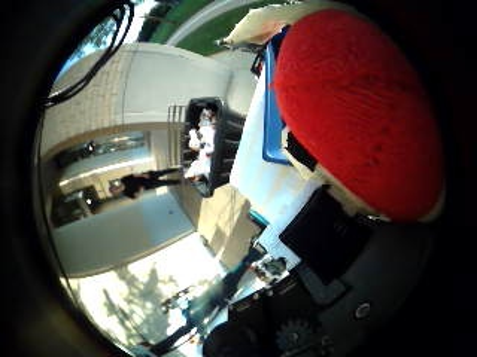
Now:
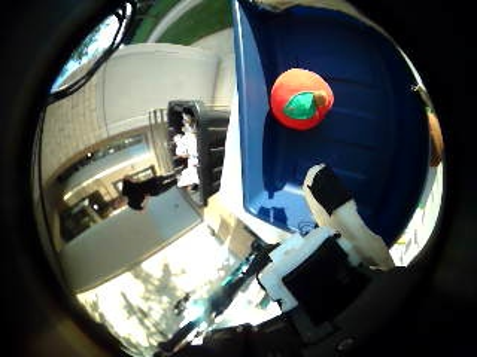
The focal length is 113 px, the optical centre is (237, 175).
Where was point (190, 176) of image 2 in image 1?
[199, 167]
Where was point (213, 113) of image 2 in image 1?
[232, 110]
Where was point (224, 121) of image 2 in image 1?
[239, 119]
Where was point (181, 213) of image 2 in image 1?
[174, 220]
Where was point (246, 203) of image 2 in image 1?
[266, 151]
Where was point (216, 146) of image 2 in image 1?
[231, 139]
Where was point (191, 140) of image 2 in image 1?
[207, 132]
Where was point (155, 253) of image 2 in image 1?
[144, 257]
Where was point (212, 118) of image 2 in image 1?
[231, 114]
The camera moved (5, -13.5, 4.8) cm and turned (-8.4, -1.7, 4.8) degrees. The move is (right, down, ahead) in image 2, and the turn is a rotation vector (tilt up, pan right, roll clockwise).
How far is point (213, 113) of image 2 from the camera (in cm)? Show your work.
Same point in image 1: (232, 110)
Lens distortion: too large to triangulate
Depth by eye ≈ 41.1 cm
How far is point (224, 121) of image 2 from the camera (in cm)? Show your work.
Same point in image 1: (239, 119)
Lens distortion: small
Corrected for the turn = (239, 119) rotated by (8.4, 1.7, -4.8) degrees = (237, 96)
Shift in y = 96 - 121 = -25 px
Pixels from centre = 96 - 175 = -79 px
Depth = (focal length × move down - pixels from centre × move ahead) / shift = (113 × (-13.5) - (-79) × 4.8) / (-25) = (-1525.5 - (-379.2)) / (-25) = -1146.3 / (-25) = 45.9 cm
